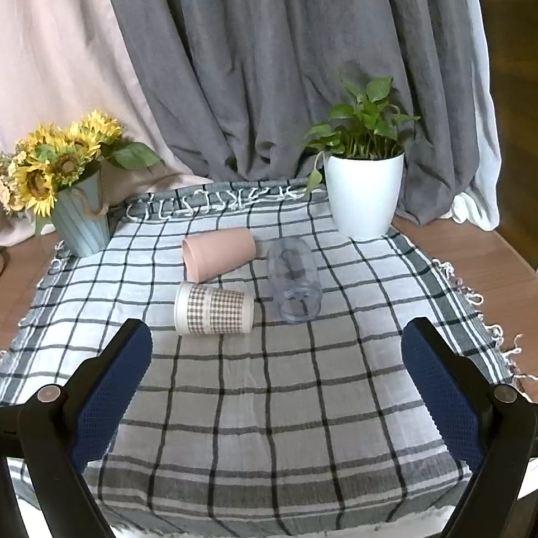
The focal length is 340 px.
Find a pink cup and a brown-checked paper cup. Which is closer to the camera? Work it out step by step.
Pink cup: at (219, 253), depth: about 52.1 cm
Brown-checked paper cup: at (214, 308), depth: about 40.9 cm
Depths: 40.9 < 52.1
Closer to the camera: brown-checked paper cup
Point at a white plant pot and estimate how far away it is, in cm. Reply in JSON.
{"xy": [362, 202], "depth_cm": 55.9}
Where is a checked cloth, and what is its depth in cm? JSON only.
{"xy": [272, 403], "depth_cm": 34.1}
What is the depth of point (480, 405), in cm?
6.2
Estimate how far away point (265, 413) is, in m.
0.331
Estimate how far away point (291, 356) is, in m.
0.398
